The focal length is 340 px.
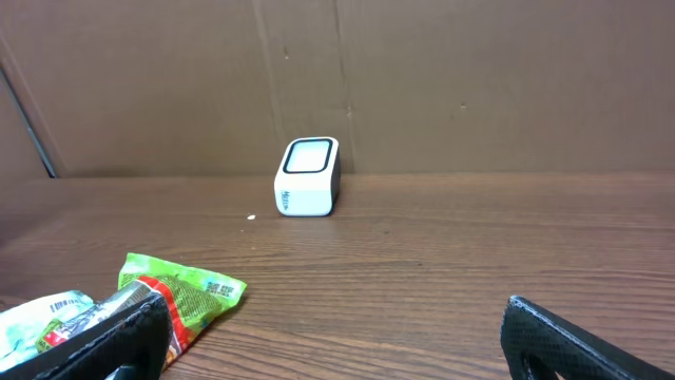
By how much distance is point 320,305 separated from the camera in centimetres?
35.8

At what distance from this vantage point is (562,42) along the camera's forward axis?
19.01 inches

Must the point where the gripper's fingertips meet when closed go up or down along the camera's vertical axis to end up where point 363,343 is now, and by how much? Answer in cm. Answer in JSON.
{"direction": "down", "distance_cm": 10.5}

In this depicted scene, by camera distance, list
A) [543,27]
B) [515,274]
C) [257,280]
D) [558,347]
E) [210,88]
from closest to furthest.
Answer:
[558,347]
[515,274]
[257,280]
[543,27]
[210,88]

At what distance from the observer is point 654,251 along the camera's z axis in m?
0.368

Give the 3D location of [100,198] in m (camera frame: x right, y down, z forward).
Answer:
(-0.494, 0.022, 0.718)

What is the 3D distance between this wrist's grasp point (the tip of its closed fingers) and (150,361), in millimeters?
48

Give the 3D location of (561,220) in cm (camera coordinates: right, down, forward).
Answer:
(29.5, 4.1, 44.1)

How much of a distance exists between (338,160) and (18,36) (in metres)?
0.795

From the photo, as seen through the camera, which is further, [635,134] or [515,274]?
[635,134]

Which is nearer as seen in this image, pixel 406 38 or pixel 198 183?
pixel 406 38

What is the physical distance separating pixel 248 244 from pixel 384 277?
0.204m

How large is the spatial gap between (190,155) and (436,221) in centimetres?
55.9

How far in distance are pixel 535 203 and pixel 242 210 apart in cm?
45.6

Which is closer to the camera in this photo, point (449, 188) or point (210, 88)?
point (449, 188)

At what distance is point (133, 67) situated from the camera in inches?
27.77

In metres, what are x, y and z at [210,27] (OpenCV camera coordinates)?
(-0.227, -0.293, 0.621)

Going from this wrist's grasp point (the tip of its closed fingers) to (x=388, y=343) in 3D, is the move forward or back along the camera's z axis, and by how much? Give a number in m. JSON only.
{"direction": "forward", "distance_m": 0.211}

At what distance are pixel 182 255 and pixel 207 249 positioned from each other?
0.108 ft

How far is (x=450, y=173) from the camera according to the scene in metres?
0.610

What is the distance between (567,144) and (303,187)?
0.424m

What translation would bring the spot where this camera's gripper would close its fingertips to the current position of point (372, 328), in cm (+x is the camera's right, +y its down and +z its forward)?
(3.6, 9.7, 22.8)

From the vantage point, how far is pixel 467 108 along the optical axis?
0.558 meters

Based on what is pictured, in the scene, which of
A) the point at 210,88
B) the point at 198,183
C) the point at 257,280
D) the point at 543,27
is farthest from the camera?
the point at 198,183

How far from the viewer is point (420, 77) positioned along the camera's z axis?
558 millimetres

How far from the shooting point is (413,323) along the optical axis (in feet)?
1.055

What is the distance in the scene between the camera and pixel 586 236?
404 millimetres
